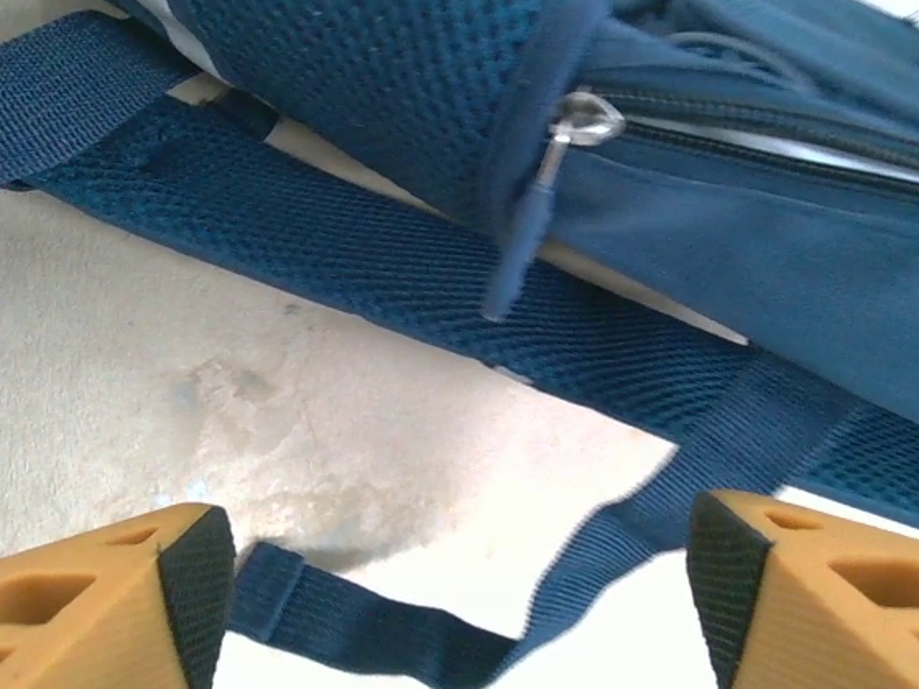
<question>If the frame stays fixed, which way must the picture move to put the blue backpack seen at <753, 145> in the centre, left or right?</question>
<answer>left</answer>
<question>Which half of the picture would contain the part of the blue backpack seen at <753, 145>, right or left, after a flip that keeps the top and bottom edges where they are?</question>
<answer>left</answer>
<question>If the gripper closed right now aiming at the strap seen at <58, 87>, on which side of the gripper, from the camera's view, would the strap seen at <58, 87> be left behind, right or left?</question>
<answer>left</answer>
